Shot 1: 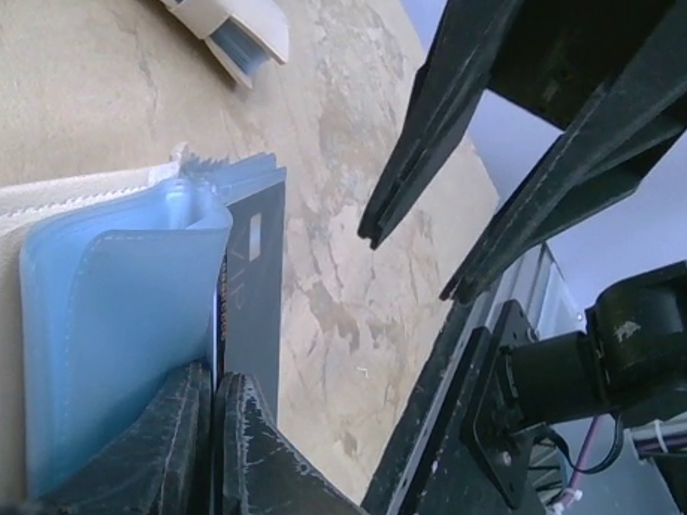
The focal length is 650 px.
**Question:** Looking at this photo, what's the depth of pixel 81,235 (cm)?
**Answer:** 10.1

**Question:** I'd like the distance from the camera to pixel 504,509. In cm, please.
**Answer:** 44.6

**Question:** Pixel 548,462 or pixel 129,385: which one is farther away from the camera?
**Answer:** pixel 548,462

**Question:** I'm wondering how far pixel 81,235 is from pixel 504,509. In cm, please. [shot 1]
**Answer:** 41.4

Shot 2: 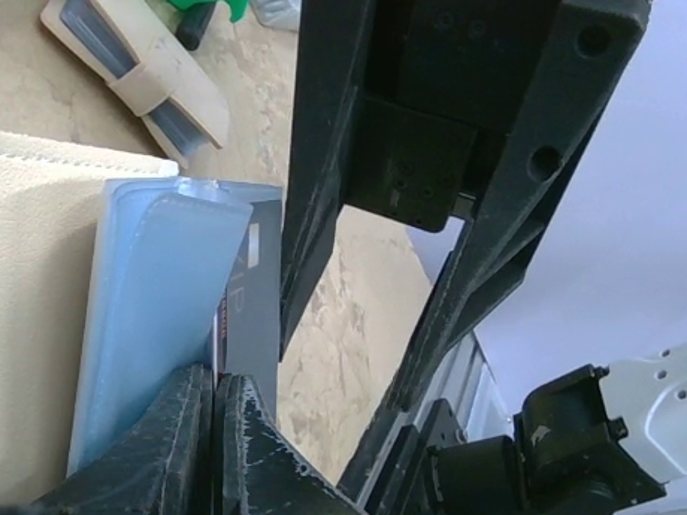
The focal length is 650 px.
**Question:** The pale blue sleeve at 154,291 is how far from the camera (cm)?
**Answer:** 10.6

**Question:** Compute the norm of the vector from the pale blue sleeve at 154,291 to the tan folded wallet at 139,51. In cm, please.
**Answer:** 22.8

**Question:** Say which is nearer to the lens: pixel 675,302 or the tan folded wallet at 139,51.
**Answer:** tan folded wallet at 139,51

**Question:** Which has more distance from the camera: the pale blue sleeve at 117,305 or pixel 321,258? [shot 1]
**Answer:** pixel 321,258

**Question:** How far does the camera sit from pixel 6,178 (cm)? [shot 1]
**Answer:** 21.3

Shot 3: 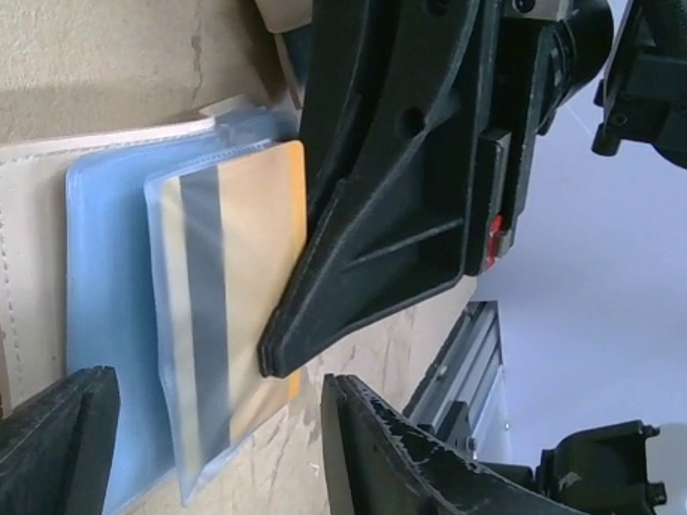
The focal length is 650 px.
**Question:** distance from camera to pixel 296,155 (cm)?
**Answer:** 18.0

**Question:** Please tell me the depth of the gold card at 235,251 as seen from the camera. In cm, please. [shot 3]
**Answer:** 16.3

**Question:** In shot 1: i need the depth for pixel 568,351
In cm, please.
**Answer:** 48.5

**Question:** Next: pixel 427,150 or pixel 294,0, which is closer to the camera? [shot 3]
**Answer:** pixel 427,150

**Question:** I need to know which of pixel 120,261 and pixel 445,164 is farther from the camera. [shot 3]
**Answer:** pixel 445,164

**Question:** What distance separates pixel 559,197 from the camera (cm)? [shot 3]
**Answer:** 67.8

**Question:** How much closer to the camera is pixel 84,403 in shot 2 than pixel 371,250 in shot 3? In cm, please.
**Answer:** 10.4

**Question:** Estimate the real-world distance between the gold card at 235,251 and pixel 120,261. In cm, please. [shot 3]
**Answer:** 2.9

